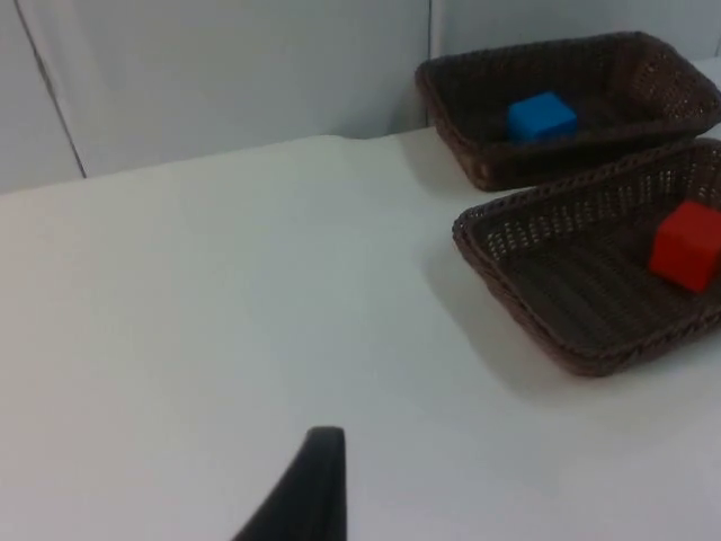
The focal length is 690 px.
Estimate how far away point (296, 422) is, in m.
0.52
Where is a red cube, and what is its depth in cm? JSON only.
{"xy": [684, 247], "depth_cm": 56.1}
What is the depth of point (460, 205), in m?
0.70
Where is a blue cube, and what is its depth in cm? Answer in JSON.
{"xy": [542, 115], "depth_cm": 68.8}
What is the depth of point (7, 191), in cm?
72.9
